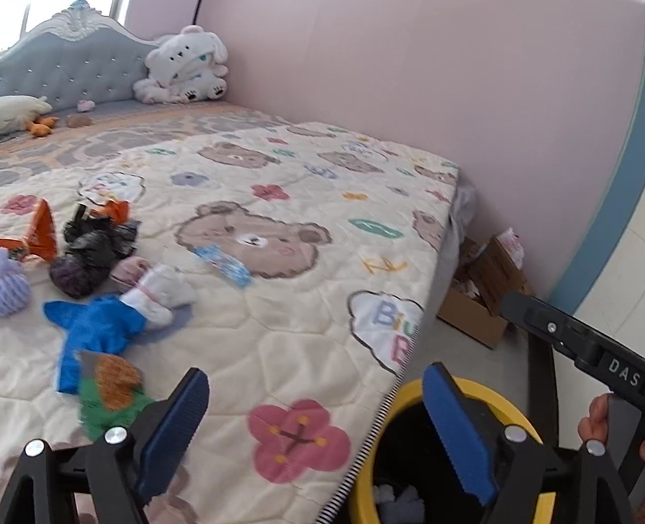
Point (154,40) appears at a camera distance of 64.9 inches.
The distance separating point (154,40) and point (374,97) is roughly 65.8 inches.
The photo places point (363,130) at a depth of 65.6 inches.
